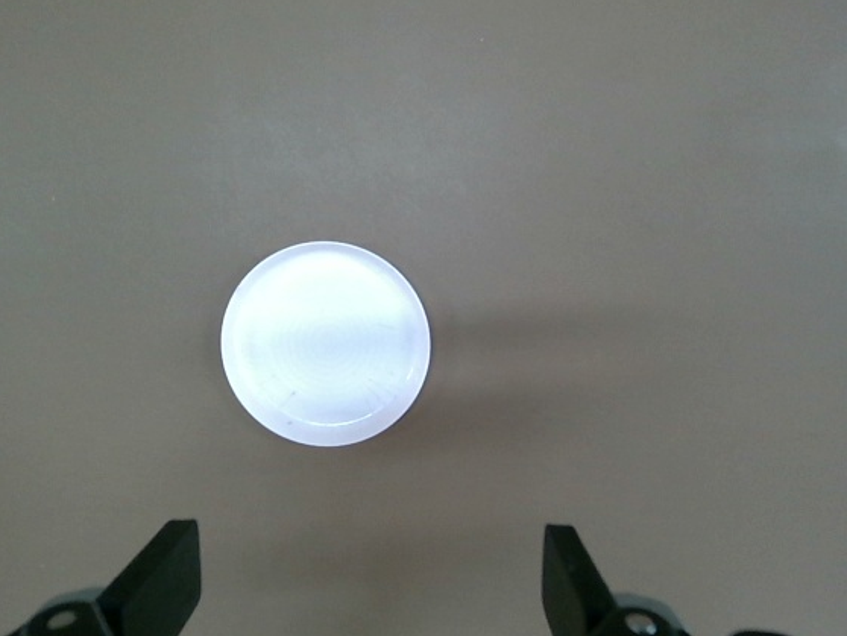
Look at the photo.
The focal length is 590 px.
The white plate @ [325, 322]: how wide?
18 cm, roughly.
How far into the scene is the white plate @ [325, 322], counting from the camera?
Somewhere near 54 cm.
